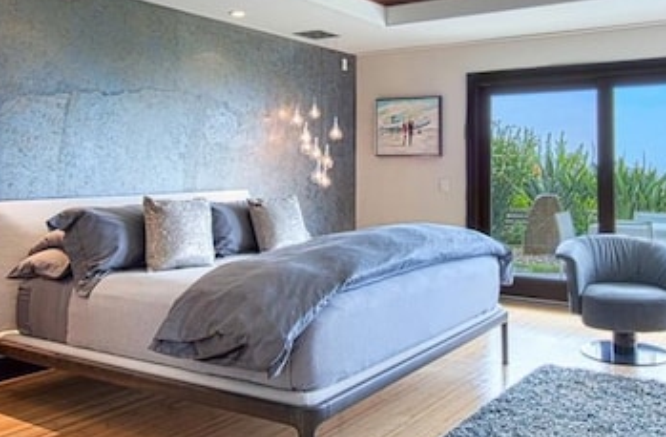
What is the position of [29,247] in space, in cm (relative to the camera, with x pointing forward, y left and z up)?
(399, 177, -16)

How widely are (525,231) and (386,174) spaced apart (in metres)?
1.60

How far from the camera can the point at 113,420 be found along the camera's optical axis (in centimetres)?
358

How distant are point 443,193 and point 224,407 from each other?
4279mm

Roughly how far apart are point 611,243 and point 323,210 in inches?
118

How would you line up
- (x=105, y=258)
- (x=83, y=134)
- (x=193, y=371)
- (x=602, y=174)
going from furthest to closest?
(x=602, y=174) → (x=83, y=134) → (x=105, y=258) → (x=193, y=371)

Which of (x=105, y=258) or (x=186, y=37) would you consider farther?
(x=186, y=37)

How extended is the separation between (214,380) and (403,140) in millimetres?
4399

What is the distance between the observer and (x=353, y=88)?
7.16m

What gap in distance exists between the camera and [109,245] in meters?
3.74

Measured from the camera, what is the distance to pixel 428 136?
6.73 meters

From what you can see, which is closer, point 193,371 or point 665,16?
point 193,371

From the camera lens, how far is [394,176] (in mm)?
7000

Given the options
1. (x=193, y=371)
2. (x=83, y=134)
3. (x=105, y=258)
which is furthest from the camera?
(x=83, y=134)

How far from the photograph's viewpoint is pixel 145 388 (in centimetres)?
316

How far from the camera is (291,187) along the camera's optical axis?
6329 mm

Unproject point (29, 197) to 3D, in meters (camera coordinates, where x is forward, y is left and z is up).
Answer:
(4.29, 1.91, 0.14)

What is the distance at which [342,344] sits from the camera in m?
2.87

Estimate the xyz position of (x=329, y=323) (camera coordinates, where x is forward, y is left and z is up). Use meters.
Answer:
(2.79, 0.01, -0.44)

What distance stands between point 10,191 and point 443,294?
2.72 meters

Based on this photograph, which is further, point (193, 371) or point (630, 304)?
point (630, 304)

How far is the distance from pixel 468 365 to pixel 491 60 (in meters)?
3.26

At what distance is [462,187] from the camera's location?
6591mm
